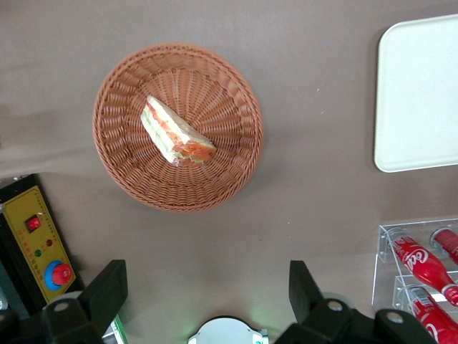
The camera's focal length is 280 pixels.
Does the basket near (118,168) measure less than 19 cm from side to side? no
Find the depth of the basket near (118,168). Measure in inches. 19.9
